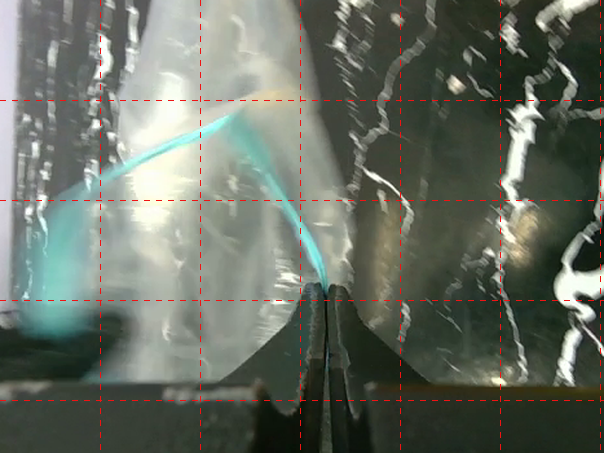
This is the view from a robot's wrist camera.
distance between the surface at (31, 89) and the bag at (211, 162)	14.4 inches
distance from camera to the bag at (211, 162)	14.0 inches
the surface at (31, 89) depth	23.6 inches
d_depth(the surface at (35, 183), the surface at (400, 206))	13.8 inches
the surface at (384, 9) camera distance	9.9 inches
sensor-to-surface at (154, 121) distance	16.1 inches
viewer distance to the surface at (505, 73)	8.2 inches
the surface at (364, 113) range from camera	10.2 inches
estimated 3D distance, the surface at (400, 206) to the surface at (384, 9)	3.9 inches
